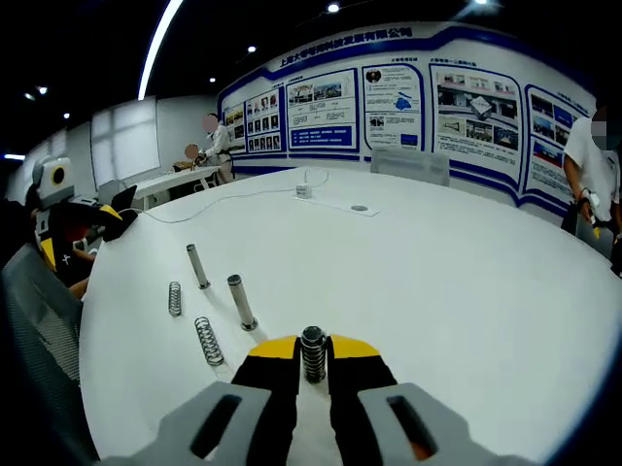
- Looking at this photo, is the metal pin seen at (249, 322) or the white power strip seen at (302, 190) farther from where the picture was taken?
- The white power strip
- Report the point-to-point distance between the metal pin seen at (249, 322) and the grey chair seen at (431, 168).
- Approximately 1080 millimetres
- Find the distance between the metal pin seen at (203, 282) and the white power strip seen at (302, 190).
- Approximately 382 millimetres
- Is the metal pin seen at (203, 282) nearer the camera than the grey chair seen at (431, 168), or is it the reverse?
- The metal pin
